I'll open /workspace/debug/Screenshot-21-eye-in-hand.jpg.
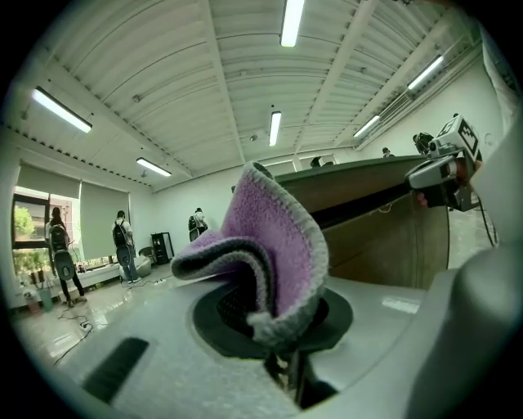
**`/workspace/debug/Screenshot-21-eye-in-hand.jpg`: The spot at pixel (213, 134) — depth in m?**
about 2.57 metres

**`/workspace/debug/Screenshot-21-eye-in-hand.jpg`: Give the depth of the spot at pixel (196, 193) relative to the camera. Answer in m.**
about 3.98 metres

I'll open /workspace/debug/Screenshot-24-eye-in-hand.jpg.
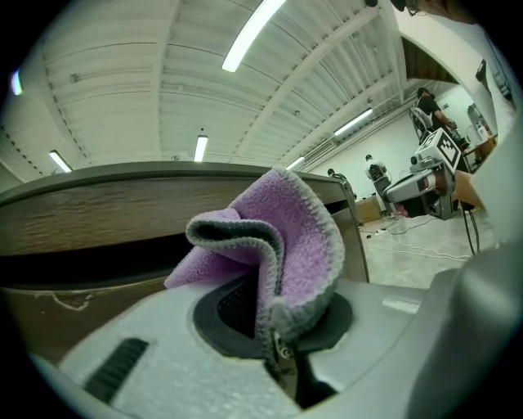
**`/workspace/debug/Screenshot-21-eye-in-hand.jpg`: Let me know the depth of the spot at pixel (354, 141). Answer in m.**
about 4.07 metres

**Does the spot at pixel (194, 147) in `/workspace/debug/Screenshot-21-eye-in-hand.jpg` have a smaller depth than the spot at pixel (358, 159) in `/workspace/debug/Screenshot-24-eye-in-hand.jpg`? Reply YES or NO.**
YES

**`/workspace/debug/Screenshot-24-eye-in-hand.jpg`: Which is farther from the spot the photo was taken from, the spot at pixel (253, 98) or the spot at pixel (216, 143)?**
the spot at pixel (216, 143)

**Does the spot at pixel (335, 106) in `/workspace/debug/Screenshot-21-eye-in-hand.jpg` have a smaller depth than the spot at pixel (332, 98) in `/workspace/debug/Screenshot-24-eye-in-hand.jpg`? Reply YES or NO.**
NO

